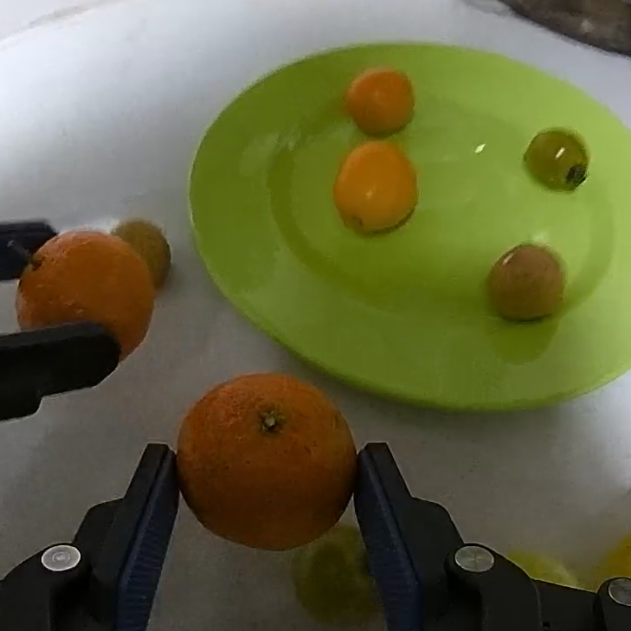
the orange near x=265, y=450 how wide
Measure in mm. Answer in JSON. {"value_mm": 38}
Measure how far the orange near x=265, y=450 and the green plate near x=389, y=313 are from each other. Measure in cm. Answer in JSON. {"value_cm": 9.5}
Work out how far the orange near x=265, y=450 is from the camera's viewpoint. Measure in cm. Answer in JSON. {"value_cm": 10.4}
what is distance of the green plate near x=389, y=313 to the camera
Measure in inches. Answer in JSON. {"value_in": 7.2}
